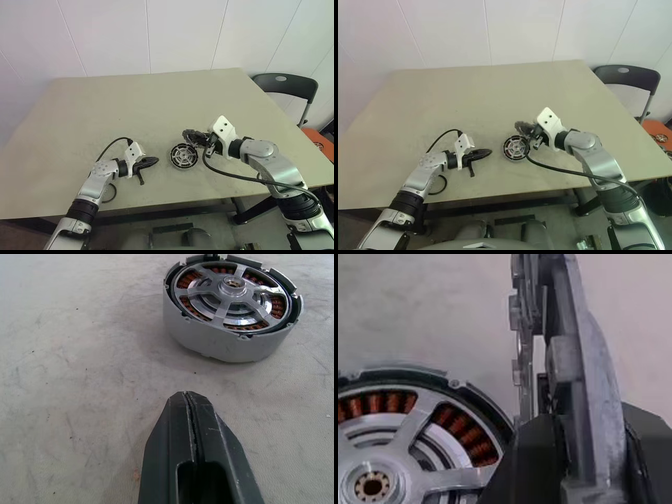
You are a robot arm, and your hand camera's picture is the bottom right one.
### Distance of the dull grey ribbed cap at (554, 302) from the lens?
9.1 cm

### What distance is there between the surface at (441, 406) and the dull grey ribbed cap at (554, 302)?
7.7 cm

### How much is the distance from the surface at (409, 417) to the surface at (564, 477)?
9.4 cm

